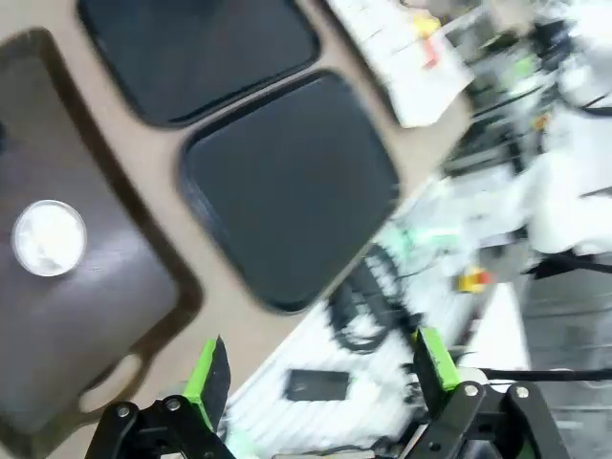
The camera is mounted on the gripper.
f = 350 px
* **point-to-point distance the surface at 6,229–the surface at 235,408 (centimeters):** 45.5
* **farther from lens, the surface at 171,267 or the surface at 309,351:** surface at 309,351
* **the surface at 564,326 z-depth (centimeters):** 217.2
